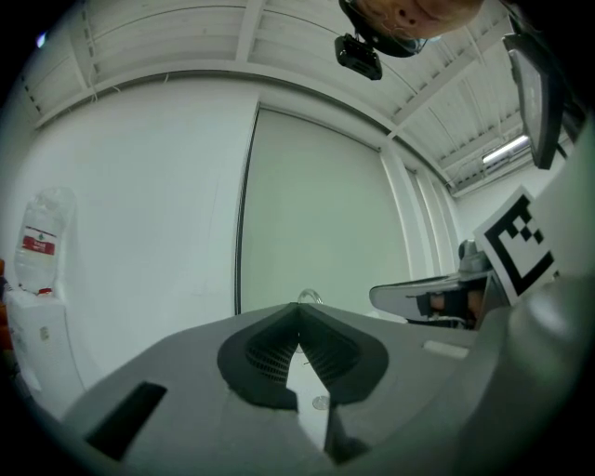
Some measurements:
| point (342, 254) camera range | 34.8 inches |
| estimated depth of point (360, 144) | 54.1 inches |
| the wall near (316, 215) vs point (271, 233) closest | point (271, 233) |
